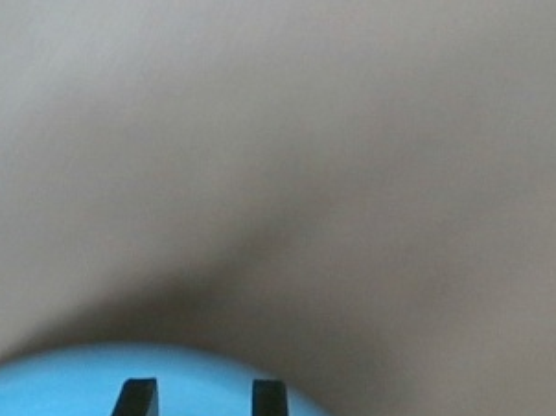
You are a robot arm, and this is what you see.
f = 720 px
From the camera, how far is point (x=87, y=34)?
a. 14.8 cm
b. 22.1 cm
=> b
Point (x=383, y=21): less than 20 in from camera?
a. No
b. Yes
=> b
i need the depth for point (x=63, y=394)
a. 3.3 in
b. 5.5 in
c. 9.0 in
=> c
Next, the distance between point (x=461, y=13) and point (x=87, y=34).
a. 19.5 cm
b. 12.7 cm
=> b
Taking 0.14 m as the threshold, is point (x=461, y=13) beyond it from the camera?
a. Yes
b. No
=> a
